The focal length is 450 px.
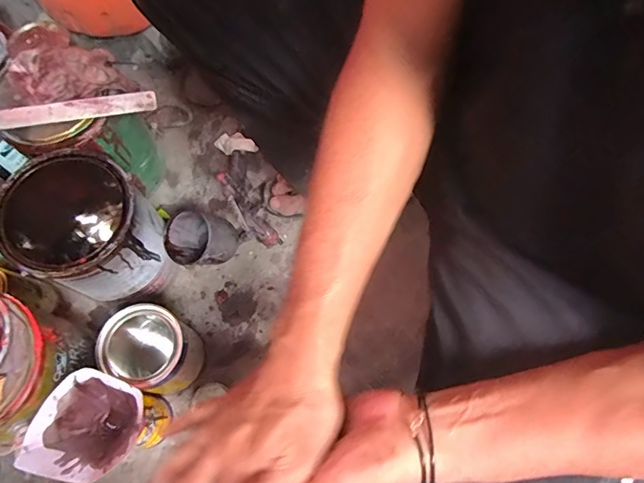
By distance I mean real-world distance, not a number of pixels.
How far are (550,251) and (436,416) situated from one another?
15.0cm

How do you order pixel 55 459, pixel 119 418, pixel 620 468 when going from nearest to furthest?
pixel 620 468 < pixel 55 459 < pixel 119 418

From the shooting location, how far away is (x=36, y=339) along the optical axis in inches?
19.17

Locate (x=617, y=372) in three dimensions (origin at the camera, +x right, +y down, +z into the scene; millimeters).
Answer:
(200, 89, 295)

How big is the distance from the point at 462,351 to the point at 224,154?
23.05 inches

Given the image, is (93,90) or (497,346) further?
(93,90)

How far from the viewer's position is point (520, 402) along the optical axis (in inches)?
11.83

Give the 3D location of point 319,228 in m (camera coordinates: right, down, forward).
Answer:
(-0.002, -0.010, 0.330)

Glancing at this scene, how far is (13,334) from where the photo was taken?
486mm

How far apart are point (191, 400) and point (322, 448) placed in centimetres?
39.6

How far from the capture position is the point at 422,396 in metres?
0.331

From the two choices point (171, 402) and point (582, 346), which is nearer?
point (582, 346)

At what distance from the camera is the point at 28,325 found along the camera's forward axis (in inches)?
19.48

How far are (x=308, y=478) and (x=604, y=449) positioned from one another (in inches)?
7.55

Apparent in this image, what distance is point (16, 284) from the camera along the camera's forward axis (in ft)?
2.029

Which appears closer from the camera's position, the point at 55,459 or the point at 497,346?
the point at 497,346

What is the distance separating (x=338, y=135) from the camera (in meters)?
0.326

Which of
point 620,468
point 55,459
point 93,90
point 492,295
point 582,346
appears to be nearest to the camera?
point 620,468

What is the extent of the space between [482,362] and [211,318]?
0.454 m

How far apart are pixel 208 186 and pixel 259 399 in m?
0.532

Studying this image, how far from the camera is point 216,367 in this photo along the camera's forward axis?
2.199 ft

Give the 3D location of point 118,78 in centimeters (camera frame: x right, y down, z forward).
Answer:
(-27.1, -21.8, 61.8)

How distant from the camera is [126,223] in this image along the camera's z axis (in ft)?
1.772
